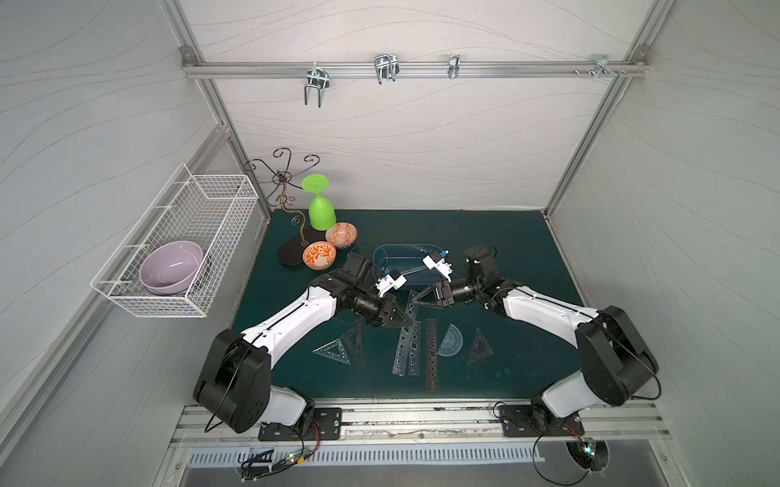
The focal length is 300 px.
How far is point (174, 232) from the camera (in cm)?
70.8
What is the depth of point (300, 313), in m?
0.530
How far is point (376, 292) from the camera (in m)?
0.749
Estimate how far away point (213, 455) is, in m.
0.714
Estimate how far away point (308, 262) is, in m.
1.033
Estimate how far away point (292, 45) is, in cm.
79.7
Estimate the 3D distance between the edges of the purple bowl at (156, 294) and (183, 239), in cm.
11.8
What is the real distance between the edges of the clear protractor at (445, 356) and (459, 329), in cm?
8.9
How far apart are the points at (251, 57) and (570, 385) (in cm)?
109.0
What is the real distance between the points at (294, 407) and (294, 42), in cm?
89.5
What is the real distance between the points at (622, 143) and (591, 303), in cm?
52.6
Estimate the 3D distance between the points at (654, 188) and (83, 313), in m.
1.265
